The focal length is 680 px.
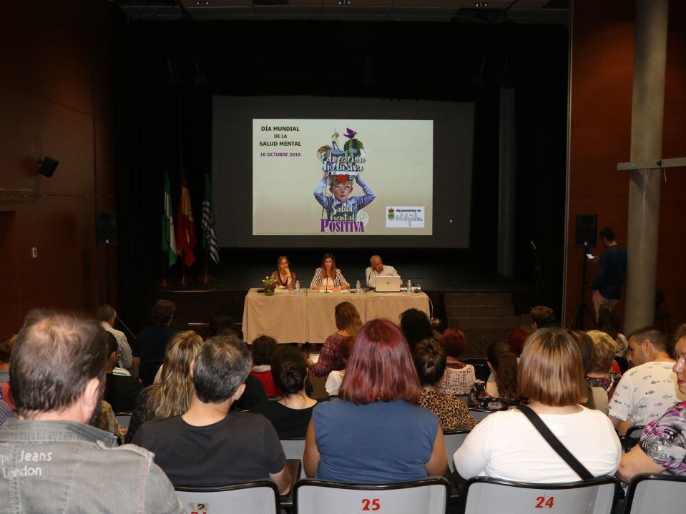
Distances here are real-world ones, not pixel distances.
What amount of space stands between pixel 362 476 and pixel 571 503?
66cm

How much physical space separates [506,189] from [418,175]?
1789 millimetres

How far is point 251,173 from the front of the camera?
11.0m

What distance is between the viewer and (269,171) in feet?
35.4

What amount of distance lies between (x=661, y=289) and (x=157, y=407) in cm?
739

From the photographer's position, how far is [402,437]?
2.22 metres

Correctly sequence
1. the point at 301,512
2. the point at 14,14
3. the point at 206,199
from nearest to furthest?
the point at 301,512, the point at 14,14, the point at 206,199

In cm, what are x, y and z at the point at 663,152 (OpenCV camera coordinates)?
(390, -127, 830)

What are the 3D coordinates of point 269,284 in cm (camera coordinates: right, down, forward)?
(-84, 31, 773)

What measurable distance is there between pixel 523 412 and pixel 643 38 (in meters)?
5.99

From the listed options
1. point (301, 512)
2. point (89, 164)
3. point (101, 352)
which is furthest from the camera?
point (89, 164)

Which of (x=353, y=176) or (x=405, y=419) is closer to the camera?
(x=405, y=419)

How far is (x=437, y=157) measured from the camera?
11.2 m

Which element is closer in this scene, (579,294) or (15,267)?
(15,267)

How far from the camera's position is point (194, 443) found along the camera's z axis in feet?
6.98

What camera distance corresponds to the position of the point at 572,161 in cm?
853

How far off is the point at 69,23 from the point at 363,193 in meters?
4.96

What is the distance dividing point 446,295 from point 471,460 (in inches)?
286

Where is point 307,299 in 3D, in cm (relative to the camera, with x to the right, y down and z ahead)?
(-41, 48, 766)

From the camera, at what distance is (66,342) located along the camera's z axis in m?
1.24

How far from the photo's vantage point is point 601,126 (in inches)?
331

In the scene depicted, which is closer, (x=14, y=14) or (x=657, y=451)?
(x=657, y=451)

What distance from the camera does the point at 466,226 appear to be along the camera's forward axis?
11382 mm
